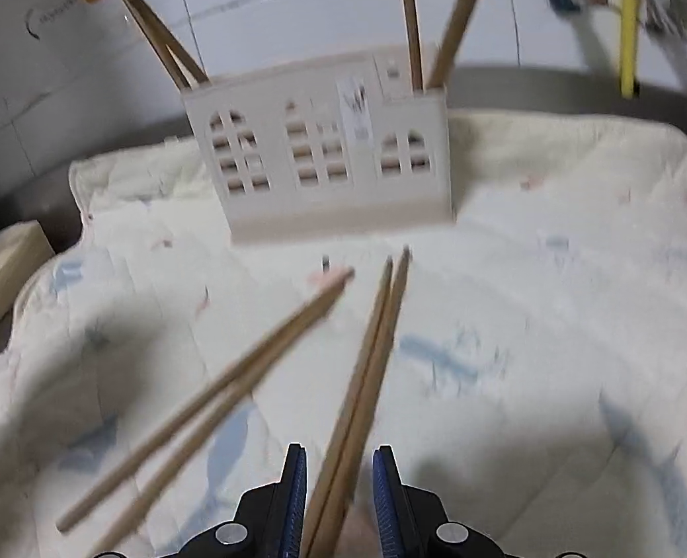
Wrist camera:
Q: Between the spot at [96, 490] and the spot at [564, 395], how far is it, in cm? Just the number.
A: 24.3
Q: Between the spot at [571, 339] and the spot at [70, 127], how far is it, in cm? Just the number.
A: 60.5
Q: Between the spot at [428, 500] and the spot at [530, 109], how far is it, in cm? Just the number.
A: 39.8
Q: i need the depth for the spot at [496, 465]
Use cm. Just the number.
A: 14.7
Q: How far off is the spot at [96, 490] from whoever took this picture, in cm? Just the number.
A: 16.3
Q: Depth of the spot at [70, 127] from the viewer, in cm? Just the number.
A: 44.1
